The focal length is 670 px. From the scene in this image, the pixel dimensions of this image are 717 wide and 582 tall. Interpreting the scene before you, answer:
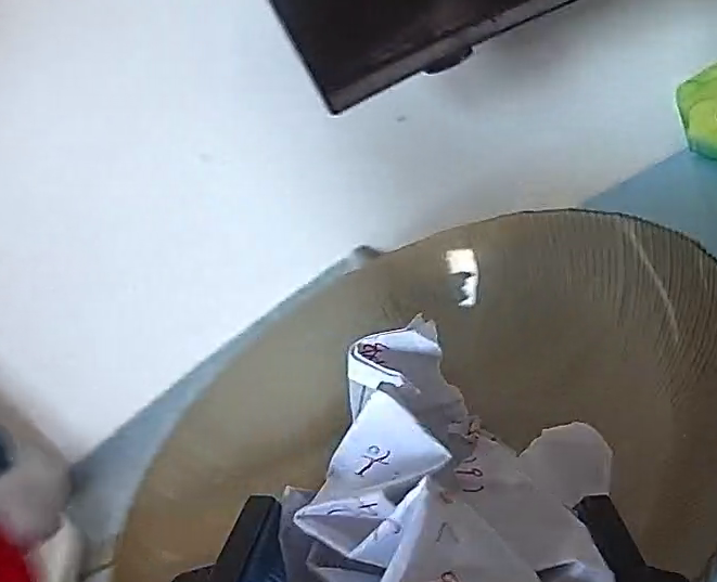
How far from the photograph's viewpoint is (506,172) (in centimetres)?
44.5

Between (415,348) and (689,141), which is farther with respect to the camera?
(689,141)

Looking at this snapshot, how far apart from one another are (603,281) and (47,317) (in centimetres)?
35.8

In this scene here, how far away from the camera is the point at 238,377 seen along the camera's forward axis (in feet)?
1.128

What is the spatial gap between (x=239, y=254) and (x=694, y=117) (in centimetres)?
32.6

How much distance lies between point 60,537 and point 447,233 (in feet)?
1.064

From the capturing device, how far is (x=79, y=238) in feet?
1.357

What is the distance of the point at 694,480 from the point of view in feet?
0.555

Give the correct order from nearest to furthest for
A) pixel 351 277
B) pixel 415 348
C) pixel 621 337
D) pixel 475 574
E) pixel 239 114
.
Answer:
pixel 475 574 → pixel 415 348 → pixel 621 337 → pixel 351 277 → pixel 239 114

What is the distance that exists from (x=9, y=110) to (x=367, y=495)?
1.240 feet

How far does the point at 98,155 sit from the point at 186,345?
0.144 meters

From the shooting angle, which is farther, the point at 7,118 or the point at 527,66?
the point at 527,66

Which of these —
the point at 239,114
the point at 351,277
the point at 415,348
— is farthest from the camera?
the point at 239,114

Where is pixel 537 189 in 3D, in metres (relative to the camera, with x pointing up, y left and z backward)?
(0.072, -0.124, -0.452)

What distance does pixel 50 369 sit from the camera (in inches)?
17.48

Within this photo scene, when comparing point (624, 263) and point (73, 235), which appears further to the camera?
point (73, 235)

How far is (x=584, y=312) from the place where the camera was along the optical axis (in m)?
0.273

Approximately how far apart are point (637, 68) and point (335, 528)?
0.428 metres

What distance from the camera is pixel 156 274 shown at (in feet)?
1.420

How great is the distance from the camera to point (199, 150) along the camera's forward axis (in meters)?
0.406

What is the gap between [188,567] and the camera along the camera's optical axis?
270mm

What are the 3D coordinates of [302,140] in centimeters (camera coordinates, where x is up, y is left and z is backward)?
(9.5, 3.6, -41.6)

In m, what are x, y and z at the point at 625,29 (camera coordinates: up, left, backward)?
(0.185, -0.181, -0.414)
